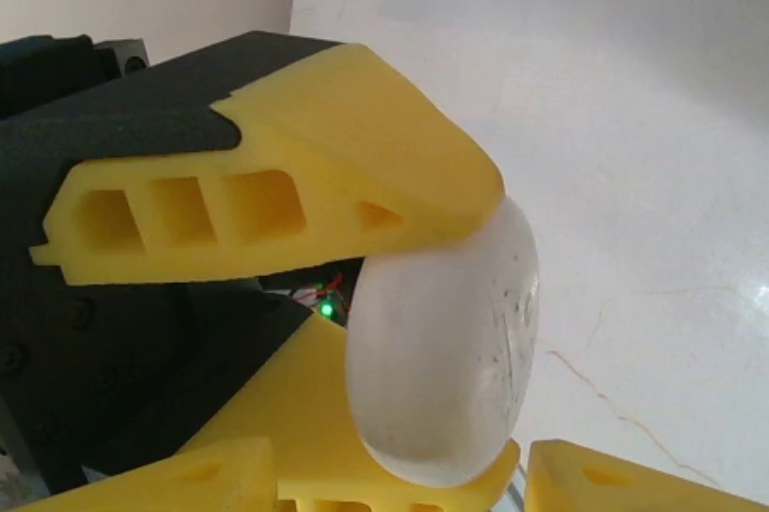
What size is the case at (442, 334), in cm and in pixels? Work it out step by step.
Physical span ≈ 3.6 cm
Endpoints: (442, 245), (442, 487)
Apparent span = 487 - 245 = 242 px
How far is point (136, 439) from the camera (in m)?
0.133
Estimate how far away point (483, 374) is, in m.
0.094
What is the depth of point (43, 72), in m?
0.122
